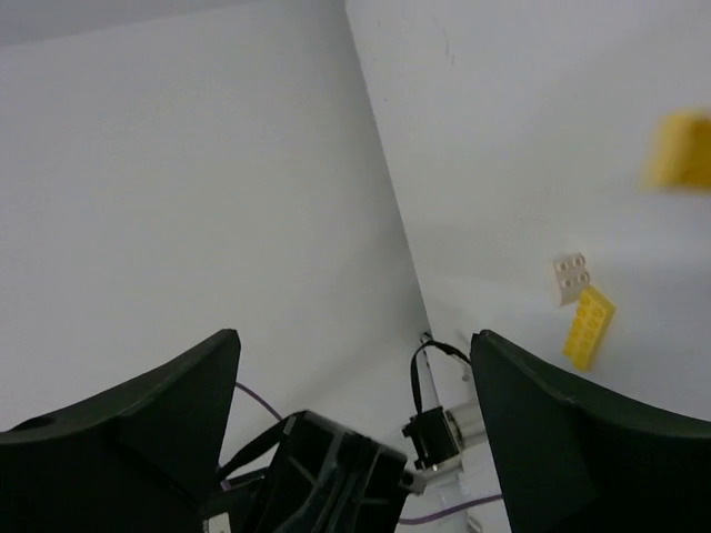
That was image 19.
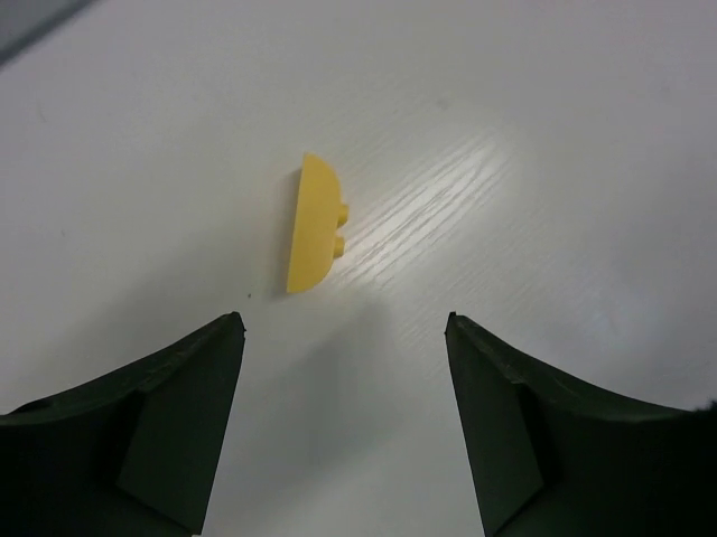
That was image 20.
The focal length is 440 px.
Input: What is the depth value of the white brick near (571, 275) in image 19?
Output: The white brick near (571, 275) in image 19 sits about 40.1 cm away.
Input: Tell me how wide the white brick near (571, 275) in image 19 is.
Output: I'd put it at 3.1 cm.
